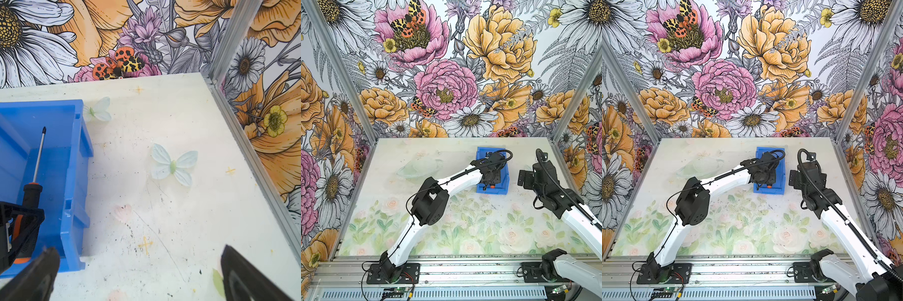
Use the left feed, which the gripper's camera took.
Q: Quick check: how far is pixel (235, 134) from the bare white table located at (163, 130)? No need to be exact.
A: Somewhere around 19 cm.
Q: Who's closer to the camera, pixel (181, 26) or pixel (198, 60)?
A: Pixel (181, 26) sits closer.
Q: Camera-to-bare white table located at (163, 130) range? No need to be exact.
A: Depth: 42 cm.
